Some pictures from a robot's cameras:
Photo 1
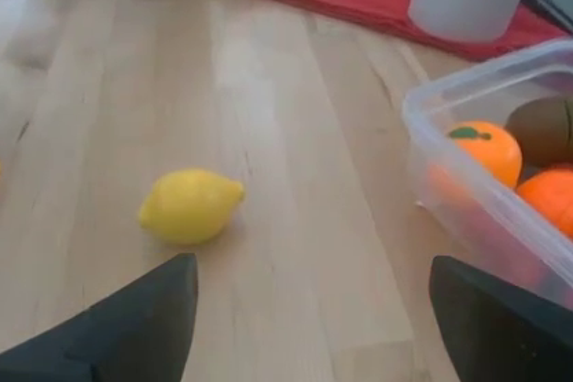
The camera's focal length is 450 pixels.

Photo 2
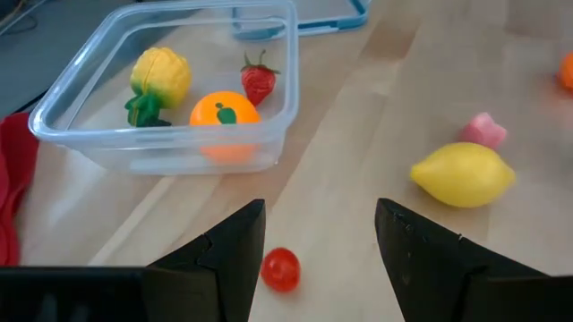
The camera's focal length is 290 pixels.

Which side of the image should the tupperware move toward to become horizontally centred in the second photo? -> right
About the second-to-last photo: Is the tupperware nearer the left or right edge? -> right
